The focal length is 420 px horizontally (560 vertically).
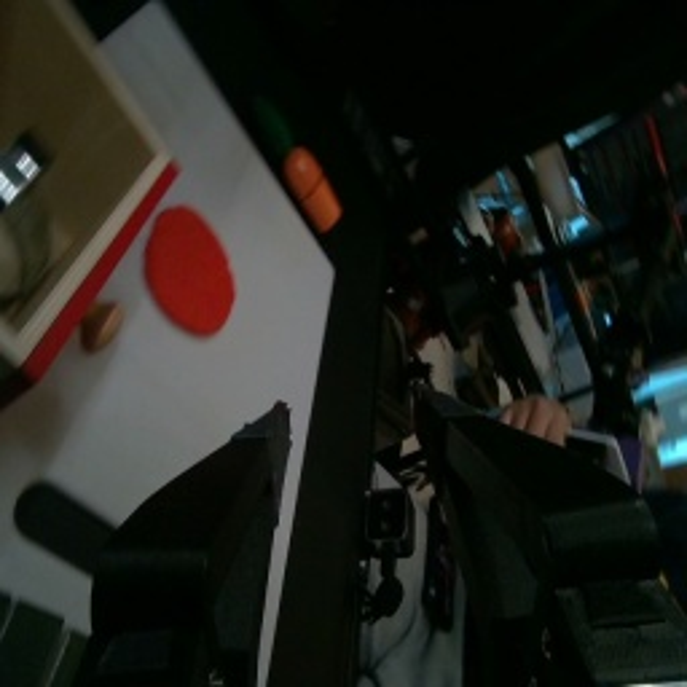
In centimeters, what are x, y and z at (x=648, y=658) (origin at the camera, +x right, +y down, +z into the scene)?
(4.6, 3.6, 6.3)

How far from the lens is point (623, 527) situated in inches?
2.84

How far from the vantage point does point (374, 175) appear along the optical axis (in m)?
0.544

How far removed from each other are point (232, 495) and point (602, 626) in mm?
69

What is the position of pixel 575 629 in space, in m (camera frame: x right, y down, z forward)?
(0.037, 0.034, 0.067)

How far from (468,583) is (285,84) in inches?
15.78

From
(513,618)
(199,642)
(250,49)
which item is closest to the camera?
(199,642)

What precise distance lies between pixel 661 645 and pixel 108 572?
8.9 cm

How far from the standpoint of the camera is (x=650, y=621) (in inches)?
2.64

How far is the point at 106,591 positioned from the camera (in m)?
0.069

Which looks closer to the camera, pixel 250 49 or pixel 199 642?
pixel 199 642

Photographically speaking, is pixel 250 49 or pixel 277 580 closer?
pixel 277 580

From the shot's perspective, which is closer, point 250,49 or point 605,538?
point 605,538

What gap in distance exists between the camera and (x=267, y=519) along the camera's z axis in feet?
0.392

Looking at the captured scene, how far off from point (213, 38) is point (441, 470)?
333 mm

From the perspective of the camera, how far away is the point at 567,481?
3.17 inches

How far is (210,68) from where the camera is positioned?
32.8 centimetres

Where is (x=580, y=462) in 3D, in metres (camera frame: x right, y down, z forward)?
(0.049, 0.018, 0.086)

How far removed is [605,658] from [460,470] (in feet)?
0.159

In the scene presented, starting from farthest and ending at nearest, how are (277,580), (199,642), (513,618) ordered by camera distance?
1. (277,580)
2. (513,618)
3. (199,642)

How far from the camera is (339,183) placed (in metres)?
0.463

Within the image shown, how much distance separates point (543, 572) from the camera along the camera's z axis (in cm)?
7.4
